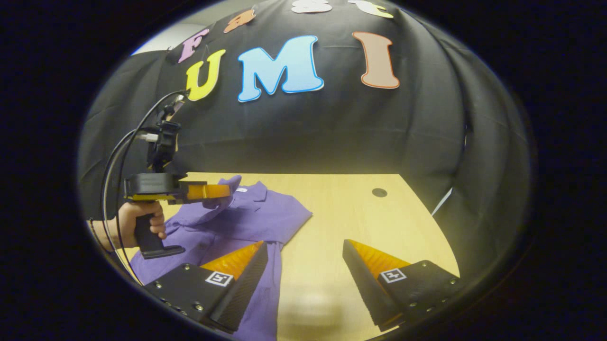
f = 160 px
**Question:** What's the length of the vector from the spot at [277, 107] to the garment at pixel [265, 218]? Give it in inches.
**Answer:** roughly 16.9 in

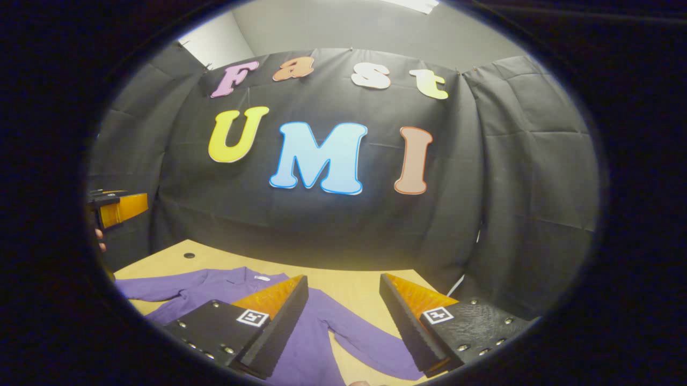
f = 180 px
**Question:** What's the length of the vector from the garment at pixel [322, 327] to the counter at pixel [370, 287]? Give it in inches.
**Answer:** roughly 11.2 in

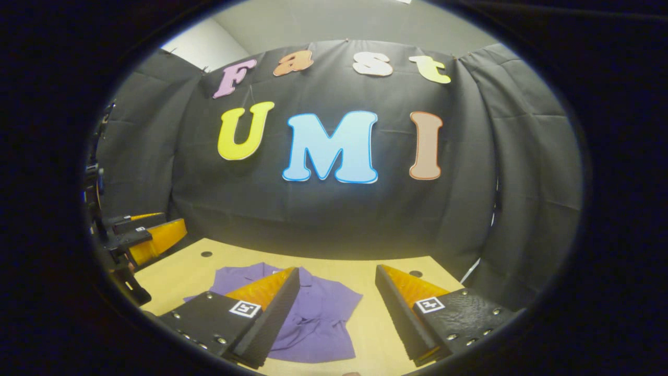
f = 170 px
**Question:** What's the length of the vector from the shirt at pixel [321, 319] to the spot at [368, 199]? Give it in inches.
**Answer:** roughly 18.3 in

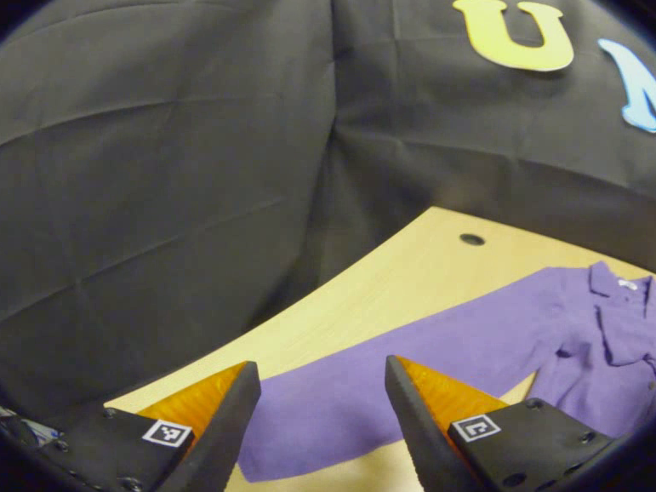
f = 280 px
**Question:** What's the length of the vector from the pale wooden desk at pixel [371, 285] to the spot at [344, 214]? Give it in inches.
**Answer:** roughly 26.7 in

